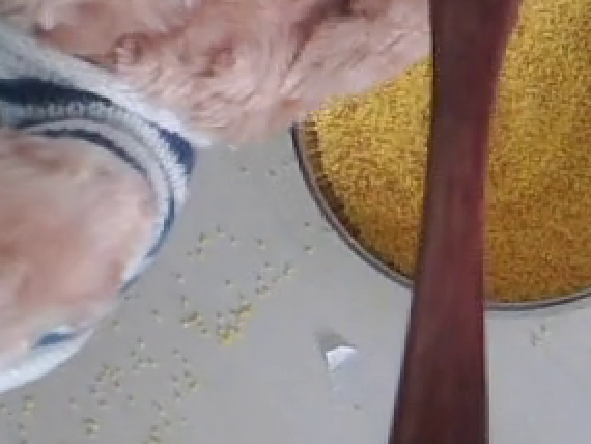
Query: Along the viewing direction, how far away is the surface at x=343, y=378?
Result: The surface at x=343, y=378 sits 36 centimetres from the camera.
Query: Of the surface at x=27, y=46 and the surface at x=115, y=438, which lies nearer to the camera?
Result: For the surface at x=27, y=46 versus the surface at x=115, y=438, closer to the camera is the surface at x=27, y=46.
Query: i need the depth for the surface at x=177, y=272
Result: The image puts the surface at x=177, y=272 at a depth of 39 centimetres.
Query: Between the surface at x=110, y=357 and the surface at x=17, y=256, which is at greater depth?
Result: When the surface at x=110, y=357 and the surface at x=17, y=256 are compared by camera distance, the farther is the surface at x=110, y=357.
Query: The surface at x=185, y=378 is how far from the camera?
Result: The surface at x=185, y=378 sits 38 centimetres from the camera.
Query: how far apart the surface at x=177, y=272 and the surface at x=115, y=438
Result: The distance of the surface at x=177, y=272 from the surface at x=115, y=438 is about 6 centimetres.
